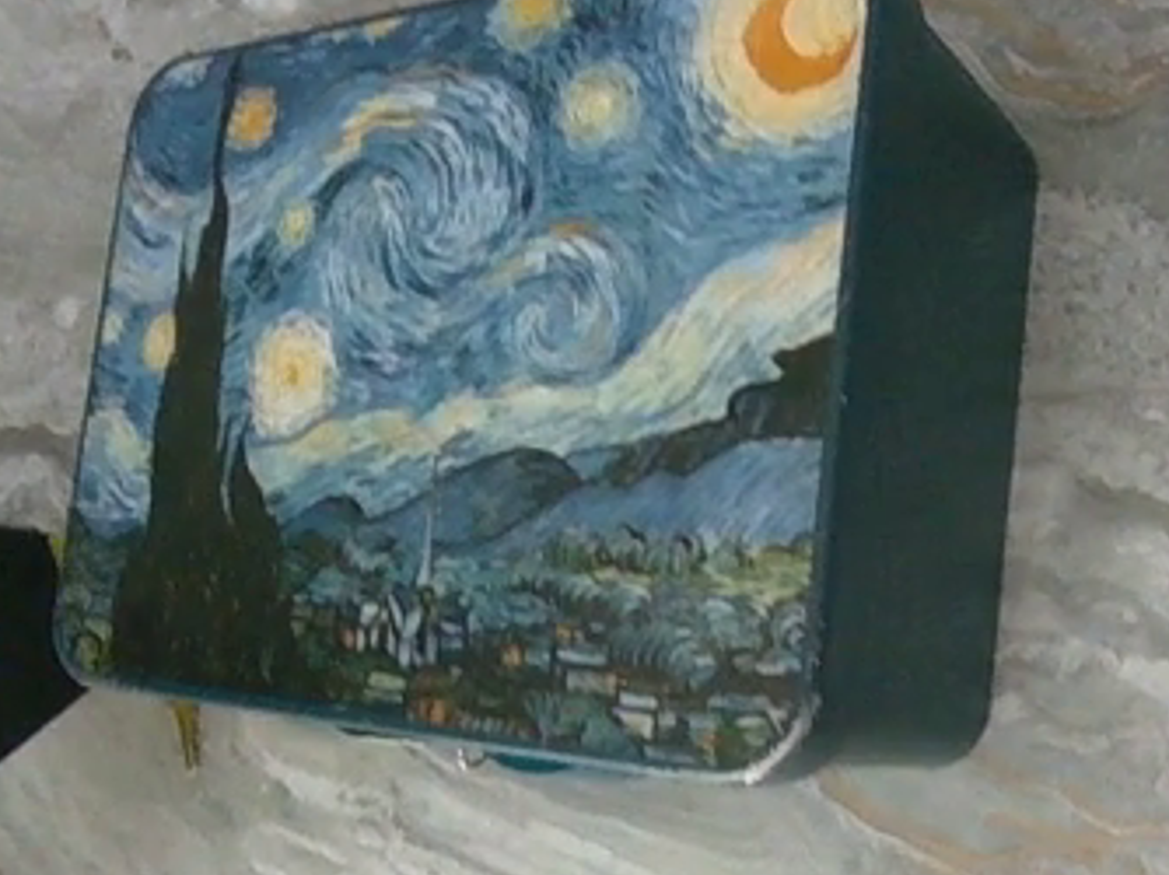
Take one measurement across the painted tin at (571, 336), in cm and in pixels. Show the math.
Actual span ≈ 18.5 cm
Opposite edges: (103, 298), (1021, 373)
Span in the image = √((1021 − 103)² + (373 − 298)²) = 921 px
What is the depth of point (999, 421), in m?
0.248
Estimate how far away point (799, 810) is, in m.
0.269
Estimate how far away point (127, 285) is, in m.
0.277
